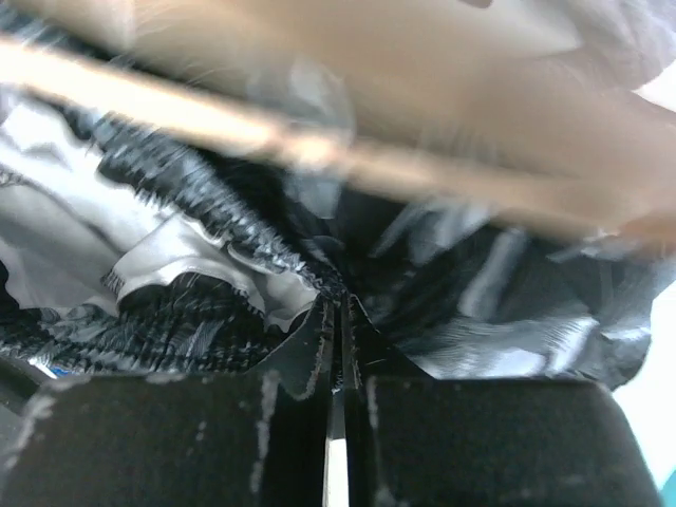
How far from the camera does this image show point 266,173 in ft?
0.570

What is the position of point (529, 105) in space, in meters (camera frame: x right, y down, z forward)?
(0.080, -0.063, 0.174)

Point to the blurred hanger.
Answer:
(264, 137)

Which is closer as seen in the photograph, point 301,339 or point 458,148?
point 301,339

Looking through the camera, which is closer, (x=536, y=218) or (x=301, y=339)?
(x=301, y=339)

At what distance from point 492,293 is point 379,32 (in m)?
0.119

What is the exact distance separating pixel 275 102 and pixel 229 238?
0.061 meters

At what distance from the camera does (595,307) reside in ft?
0.525

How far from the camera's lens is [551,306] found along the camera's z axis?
0.160 meters

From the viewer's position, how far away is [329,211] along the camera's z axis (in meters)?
0.173

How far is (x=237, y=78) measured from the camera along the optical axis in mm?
175

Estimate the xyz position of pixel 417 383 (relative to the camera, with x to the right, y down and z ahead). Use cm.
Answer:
(0.6, 1.1, 3.4)

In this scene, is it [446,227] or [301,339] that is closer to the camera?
[301,339]

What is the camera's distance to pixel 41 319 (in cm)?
17.3

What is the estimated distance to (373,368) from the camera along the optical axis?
0.081 m

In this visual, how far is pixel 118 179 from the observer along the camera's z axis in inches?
6.88

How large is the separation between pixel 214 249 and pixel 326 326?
0.297 ft

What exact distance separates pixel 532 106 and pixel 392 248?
86mm
